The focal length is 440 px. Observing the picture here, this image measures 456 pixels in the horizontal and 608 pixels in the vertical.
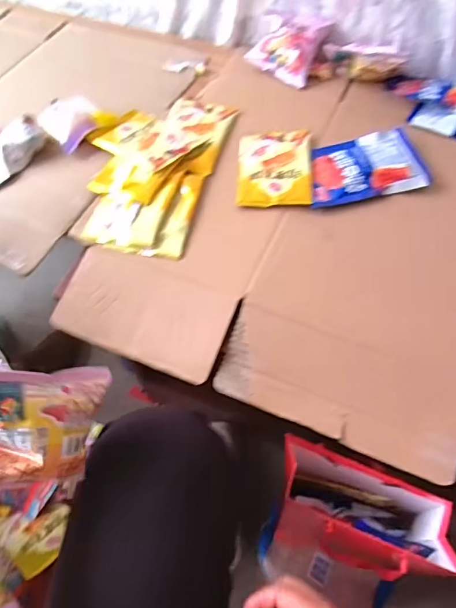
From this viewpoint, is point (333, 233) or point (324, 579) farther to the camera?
point (324, 579)

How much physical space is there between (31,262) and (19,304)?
585 mm

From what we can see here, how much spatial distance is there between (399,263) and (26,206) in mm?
521

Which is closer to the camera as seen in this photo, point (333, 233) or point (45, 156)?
point (333, 233)

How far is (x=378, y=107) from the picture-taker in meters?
0.70

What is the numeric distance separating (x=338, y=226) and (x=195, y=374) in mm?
277

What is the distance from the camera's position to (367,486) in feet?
1.71

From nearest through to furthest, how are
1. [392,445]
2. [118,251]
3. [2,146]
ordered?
[392,445] < [118,251] < [2,146]

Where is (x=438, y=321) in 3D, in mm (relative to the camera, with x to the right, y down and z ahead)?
(247, 21, 517)

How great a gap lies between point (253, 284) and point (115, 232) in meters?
0.20

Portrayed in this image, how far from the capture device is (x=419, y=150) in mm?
651

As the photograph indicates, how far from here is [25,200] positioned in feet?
2.10

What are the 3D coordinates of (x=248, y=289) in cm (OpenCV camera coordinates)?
(2.5, -1.8, 54.5)

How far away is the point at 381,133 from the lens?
0.66m

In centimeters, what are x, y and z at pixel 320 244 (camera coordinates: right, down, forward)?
(12.1, -7.8, 58.3)

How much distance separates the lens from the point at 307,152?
25.64 inches

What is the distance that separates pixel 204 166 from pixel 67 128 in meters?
0.23

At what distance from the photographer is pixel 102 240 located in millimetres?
587

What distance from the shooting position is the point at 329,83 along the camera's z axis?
0.75 meters

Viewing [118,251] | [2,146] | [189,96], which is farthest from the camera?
[189,96]

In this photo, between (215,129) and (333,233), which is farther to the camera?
(215,129)

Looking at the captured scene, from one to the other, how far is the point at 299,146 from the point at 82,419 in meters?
0.49

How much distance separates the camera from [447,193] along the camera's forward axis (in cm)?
61.0
